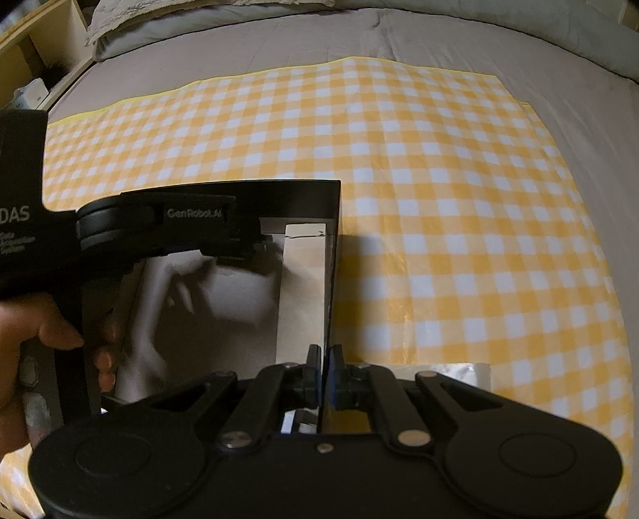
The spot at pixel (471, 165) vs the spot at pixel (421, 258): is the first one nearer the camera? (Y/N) N
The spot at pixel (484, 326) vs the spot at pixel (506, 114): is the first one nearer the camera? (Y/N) Y
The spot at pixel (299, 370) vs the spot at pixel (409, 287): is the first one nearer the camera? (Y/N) Y
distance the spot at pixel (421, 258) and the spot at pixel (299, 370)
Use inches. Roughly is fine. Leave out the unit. 7
